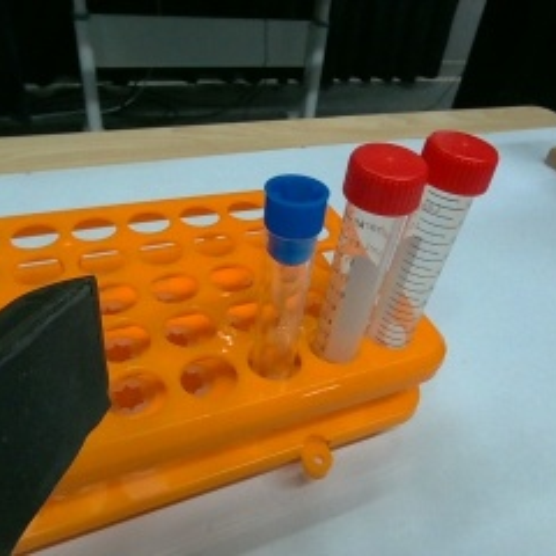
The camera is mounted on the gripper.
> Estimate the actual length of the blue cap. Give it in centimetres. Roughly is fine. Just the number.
2
